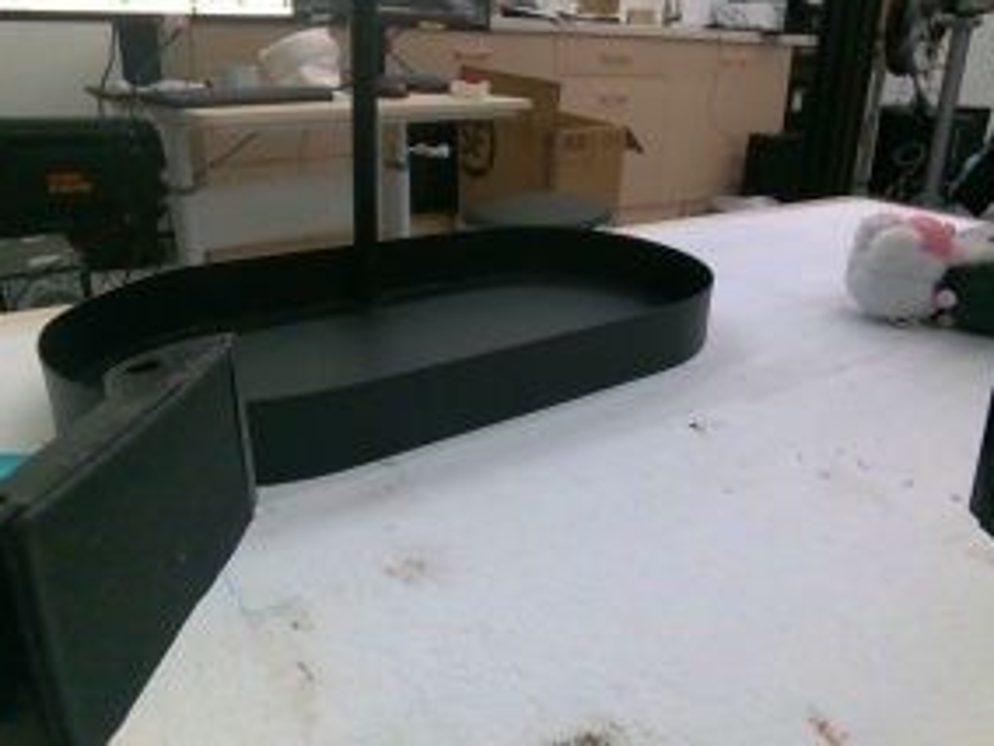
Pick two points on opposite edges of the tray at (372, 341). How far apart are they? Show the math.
Real size ≈ 25.5 cm
Edge pixels: (50, 398), (709, 313)
Size in pixels = sqrt((709 - 50)^2 + (398 - 313)^2) = 664 px
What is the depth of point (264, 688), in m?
0.163
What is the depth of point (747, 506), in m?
0.237
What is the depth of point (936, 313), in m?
0.396
